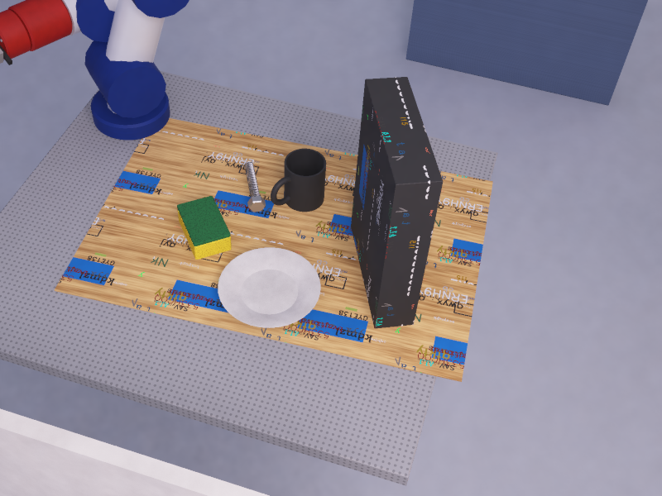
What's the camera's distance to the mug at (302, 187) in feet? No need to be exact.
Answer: The depth is 4 ft.
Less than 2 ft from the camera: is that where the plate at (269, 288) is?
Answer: No
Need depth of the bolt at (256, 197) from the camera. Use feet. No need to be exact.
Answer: It's 5 ft away.
